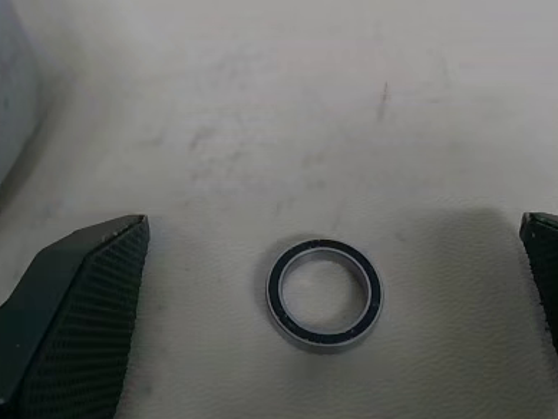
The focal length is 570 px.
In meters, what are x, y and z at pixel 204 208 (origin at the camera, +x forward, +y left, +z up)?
(0.112, 0.015, 0.000)

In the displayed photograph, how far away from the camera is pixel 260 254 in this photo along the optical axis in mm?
107

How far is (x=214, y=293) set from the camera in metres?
0.102

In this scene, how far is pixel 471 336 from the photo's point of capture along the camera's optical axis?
0.099 m

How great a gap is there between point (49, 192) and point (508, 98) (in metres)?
0.104

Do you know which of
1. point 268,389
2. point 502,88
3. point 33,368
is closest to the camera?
point 33,368

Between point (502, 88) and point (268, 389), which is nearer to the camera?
point (268, 389)

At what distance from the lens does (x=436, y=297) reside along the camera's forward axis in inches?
4.05

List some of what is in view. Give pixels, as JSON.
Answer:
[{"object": "small ring", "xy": [322, 292]}]

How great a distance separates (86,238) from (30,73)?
0.050 metres

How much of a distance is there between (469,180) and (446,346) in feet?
0.123

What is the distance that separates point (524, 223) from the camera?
0.103 m

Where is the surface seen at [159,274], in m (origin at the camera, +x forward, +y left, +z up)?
(0.104, 0.022, -0.012)

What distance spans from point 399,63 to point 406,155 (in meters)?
0.028

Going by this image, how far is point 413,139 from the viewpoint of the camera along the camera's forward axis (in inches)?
4.85

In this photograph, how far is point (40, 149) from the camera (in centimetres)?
11.8

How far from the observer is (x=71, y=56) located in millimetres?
133

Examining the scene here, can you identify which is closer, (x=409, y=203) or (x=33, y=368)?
(x=33, y=368)
